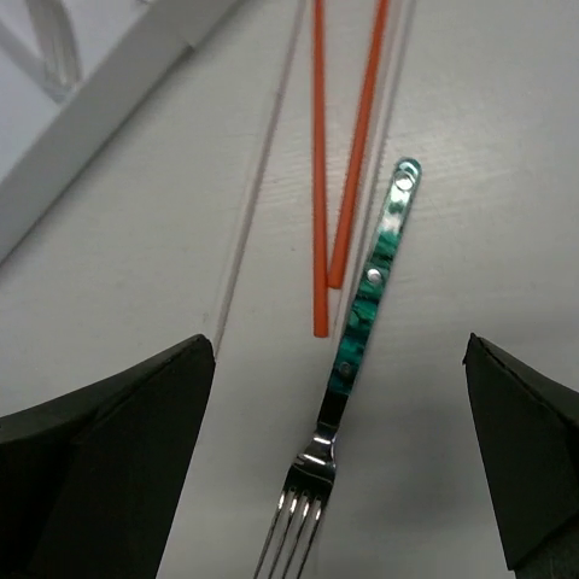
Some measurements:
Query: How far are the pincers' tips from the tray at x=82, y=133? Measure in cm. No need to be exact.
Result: I'd put it at 17 cm.
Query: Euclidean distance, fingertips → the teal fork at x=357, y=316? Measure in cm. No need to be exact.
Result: About 8 cm.
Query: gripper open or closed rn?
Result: The gripper is open.
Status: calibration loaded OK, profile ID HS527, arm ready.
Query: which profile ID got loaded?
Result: The loaded profile ID is HS527.
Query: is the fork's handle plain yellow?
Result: No, the fork's handle is a marbled teal green.
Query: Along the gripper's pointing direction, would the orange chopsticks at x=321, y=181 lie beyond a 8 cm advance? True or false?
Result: true
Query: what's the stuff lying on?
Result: a white tabletop
